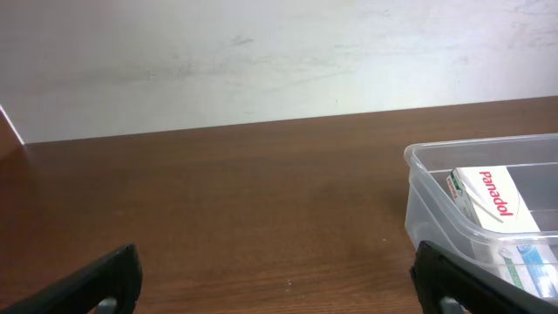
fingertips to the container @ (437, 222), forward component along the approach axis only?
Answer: approx. 0.118 m
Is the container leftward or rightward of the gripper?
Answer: right
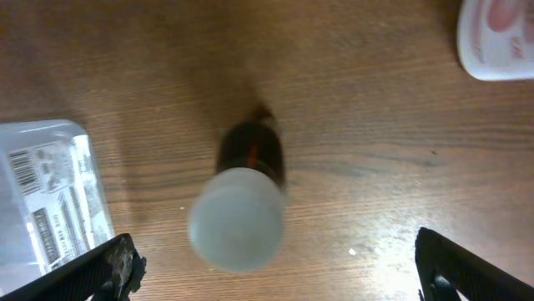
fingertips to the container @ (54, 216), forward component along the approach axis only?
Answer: approx. 0.048 m
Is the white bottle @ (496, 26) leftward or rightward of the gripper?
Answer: right
